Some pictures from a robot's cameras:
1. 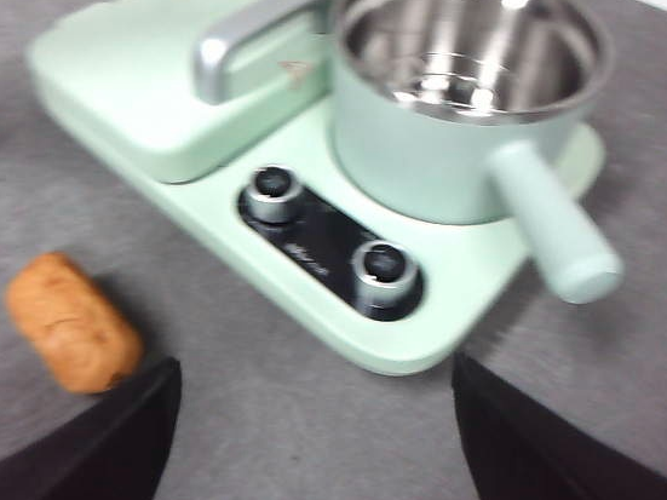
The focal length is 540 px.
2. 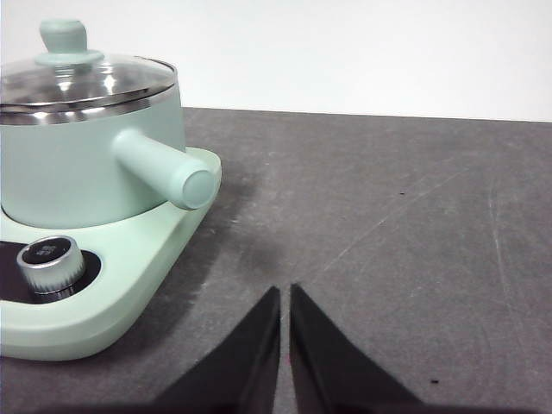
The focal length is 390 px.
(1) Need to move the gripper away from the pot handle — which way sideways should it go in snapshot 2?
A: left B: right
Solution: B
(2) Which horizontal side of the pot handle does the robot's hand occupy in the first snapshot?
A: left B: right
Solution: A
